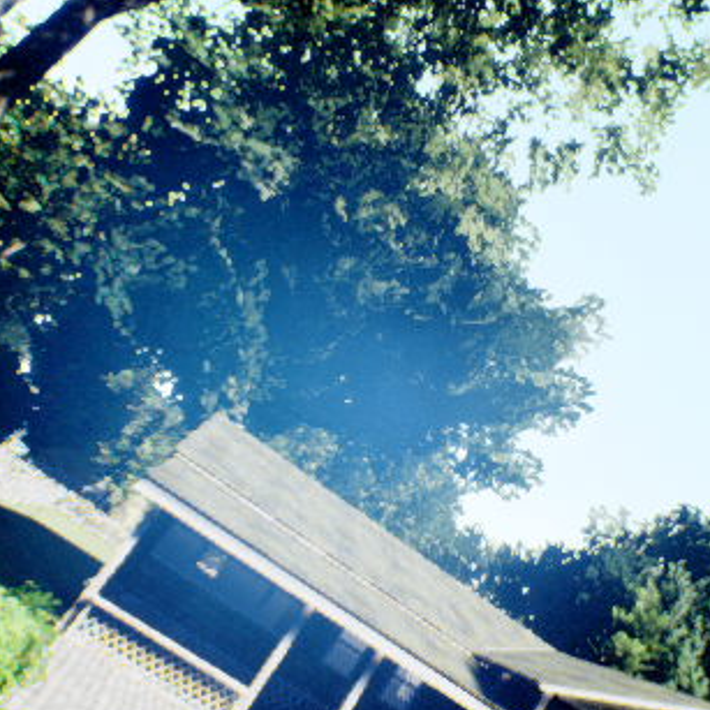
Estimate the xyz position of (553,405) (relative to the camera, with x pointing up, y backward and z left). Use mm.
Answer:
(-3431, -47093, -13215)

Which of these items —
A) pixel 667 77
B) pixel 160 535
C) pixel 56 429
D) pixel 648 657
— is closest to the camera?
pixel 667 77

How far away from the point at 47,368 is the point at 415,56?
1882 inches

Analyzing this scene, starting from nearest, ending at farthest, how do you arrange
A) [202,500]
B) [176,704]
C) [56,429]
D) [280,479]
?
[176,704] → [202,500] → [280,479] → [56,429]

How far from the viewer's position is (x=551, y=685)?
16449 millimetres

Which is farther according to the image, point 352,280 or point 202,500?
point 352,280

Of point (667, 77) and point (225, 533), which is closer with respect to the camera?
point (667, 77)

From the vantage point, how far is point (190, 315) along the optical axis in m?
49.8

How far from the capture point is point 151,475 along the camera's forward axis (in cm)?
1631

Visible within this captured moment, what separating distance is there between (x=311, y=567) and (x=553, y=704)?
851cm

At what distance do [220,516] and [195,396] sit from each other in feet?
138

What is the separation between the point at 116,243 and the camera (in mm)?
42021

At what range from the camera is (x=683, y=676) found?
43.3 metres

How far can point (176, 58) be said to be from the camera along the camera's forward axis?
1148 cm

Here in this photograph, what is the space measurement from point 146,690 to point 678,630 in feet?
136

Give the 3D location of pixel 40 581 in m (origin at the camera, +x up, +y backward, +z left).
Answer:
(-5.86, -20.00, 7.80)

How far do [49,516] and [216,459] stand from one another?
794 inches

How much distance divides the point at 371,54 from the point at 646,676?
4623 centimetres

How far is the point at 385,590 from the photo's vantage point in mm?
20417

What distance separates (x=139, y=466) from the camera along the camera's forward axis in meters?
47.0

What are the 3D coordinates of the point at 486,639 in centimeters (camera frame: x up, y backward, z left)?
(-909, -2259, -424)

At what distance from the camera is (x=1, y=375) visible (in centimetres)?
5945

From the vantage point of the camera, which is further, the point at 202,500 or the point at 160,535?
the point at 160,535
